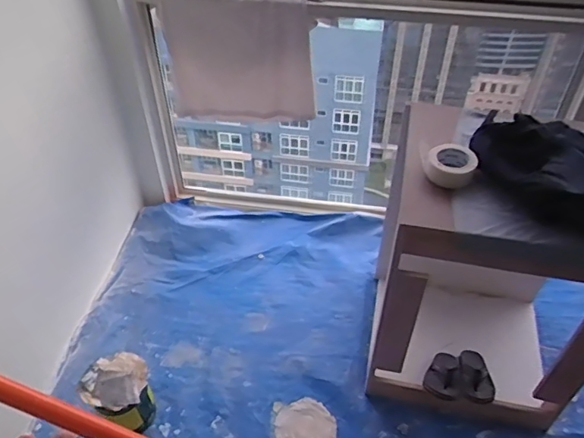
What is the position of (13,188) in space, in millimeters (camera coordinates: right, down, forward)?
(-955, -105, 1756)

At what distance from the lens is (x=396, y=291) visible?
1.327 meters

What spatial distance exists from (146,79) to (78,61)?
240 mm

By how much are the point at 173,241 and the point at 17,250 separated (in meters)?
0.565

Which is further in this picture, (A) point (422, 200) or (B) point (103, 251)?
(B) point (103, 251)

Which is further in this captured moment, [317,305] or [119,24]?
[317,305]

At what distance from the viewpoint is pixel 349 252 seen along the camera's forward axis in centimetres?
209.3

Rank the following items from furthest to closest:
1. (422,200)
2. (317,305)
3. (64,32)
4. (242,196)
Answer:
(242,196)
(317,305)
(64,32)
(422,200)

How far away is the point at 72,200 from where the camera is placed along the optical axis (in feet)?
6.270

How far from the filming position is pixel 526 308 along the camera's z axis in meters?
2.013

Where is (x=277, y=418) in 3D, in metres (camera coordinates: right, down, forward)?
(-0.043, 0.617, 1.582)

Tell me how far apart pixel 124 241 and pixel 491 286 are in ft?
4.756

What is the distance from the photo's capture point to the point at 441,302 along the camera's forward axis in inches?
79.64

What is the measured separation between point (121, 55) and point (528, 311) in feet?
5.909

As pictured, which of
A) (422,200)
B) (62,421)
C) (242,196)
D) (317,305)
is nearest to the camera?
(62,421)

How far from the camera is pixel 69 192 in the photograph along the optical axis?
74.89 inches

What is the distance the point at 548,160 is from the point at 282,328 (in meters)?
1.061

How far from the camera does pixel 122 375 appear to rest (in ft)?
4.766

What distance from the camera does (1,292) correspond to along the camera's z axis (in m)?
1.682

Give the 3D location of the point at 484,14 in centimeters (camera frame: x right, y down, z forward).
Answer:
(70.1, -74.5, 186.9)

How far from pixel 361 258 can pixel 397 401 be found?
612 mm

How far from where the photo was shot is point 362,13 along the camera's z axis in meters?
1.733

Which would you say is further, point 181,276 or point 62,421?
point 181,276
